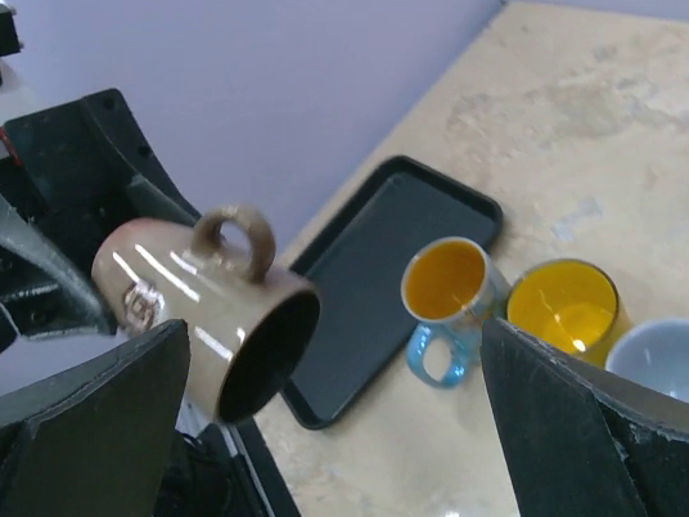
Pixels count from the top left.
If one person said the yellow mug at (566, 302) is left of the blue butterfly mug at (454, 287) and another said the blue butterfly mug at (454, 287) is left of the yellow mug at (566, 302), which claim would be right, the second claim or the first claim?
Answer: the second claim
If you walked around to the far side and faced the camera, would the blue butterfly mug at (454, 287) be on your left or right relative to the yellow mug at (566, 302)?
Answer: right
